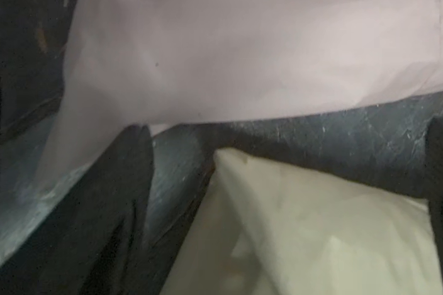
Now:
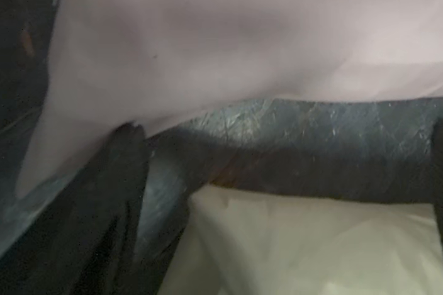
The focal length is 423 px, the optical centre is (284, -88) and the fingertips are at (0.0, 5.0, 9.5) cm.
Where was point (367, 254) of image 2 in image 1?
[367, 219]
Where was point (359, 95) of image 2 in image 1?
[344, 97]
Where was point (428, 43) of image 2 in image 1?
[403, 45]
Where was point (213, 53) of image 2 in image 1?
[207, 60]
